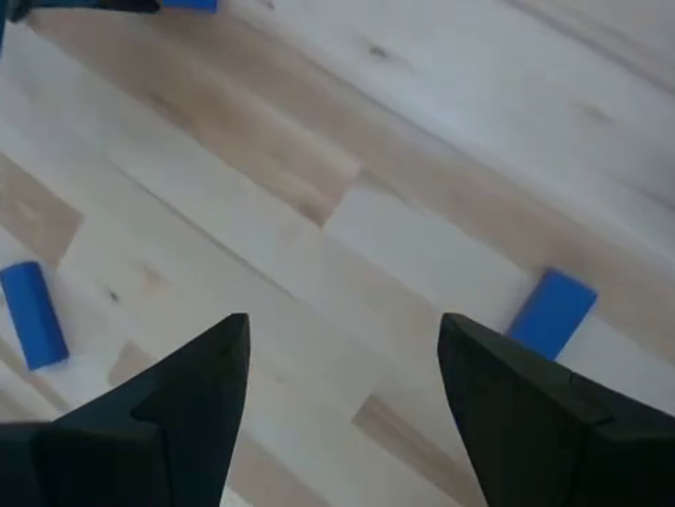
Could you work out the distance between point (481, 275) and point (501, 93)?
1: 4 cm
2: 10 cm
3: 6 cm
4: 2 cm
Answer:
2
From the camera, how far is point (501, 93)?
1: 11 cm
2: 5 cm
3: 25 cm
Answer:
3
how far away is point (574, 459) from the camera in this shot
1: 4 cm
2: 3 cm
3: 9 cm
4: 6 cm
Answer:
4
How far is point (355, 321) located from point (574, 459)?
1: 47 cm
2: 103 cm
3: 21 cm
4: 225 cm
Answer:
3
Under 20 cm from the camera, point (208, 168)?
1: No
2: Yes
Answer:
1
